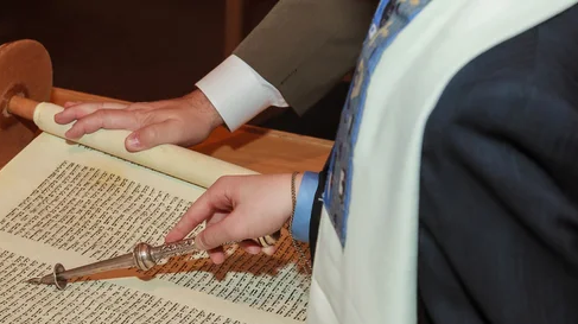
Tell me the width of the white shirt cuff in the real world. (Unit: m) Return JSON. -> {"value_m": 0.09}
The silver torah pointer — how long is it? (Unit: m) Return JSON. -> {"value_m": 0.23}
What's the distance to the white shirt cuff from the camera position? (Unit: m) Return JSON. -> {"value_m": 1.46}
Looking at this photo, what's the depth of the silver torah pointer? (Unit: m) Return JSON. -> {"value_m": 1.20}
